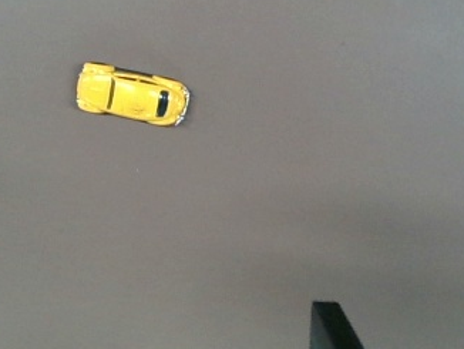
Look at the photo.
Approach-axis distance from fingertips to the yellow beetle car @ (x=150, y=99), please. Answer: 36.0 cm
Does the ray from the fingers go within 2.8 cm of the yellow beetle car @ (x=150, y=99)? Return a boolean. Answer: false
